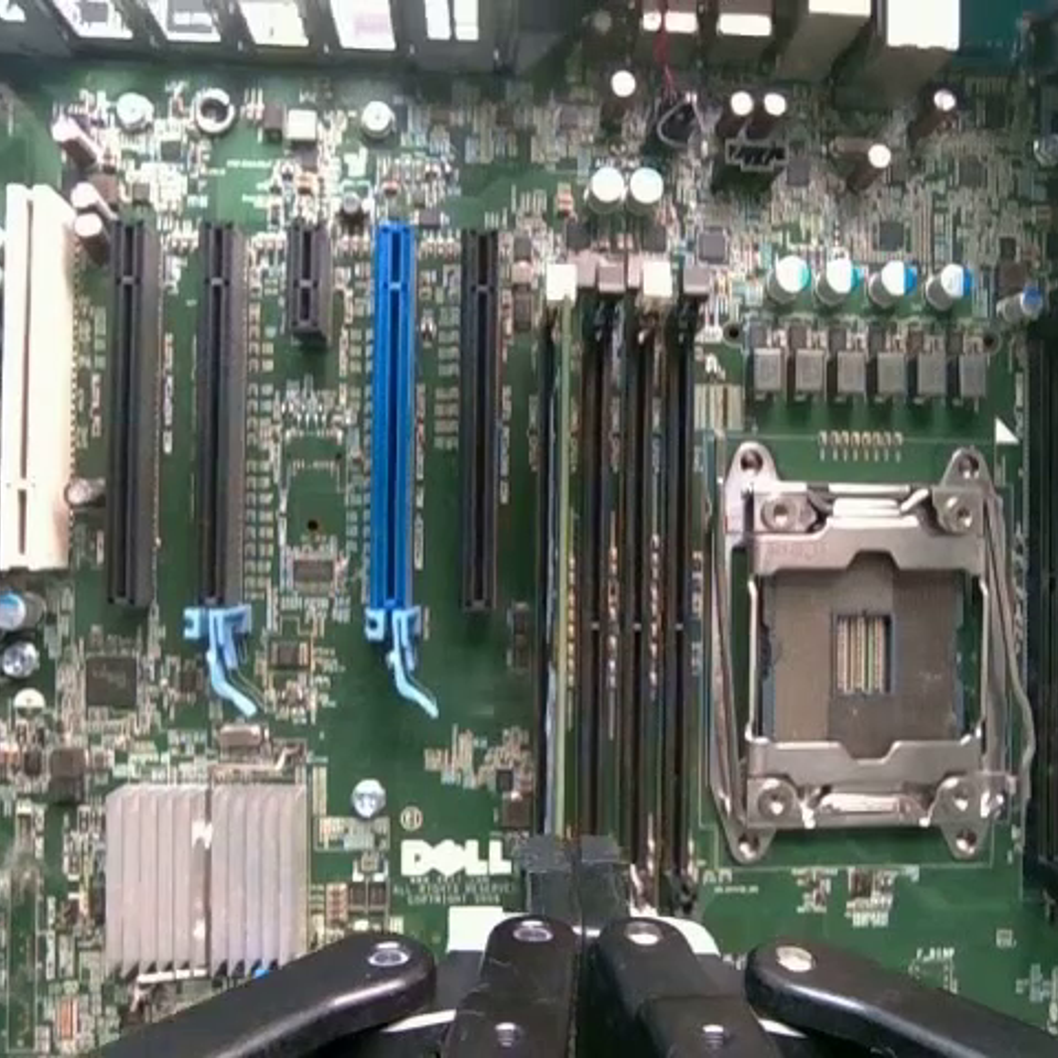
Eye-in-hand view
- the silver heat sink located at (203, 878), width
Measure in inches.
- about 1.8 in
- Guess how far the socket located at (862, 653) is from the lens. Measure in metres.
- about 0.218 m
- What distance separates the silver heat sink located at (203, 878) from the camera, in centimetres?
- about 20.3 cm
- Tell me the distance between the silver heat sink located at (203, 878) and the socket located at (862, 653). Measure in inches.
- about 6.7 in
